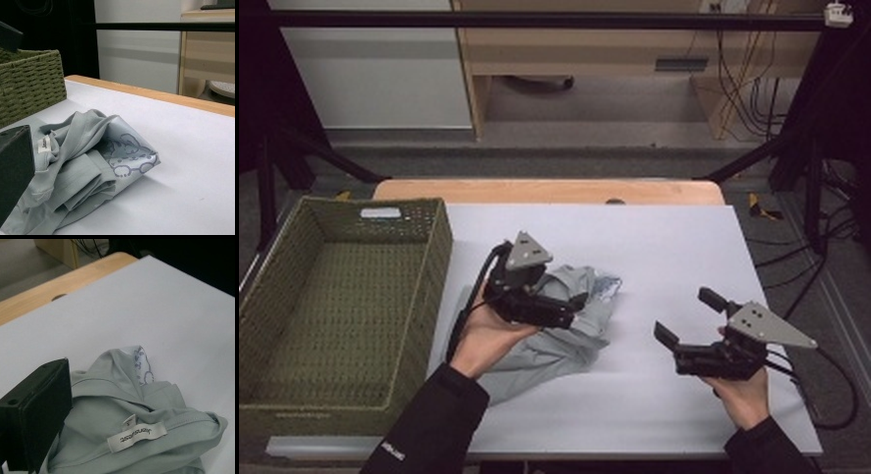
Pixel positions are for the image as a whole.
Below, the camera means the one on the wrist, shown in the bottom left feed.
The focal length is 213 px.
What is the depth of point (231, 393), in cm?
29.7
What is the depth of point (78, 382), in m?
0.211
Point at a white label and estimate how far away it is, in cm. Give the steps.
Pixel: (137, 436)
Edge pixels: (109, 444), (164, 425)
Apparent size = sqrt((164 - 109)**2 + (444 - 425)**2) = 58 px
Actual size ~ 5.0 cm
Distance from the camera = focal length * actual size / apparent size = 213 * 5.0 / 58 = 18.4 cm
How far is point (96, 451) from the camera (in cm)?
19.5
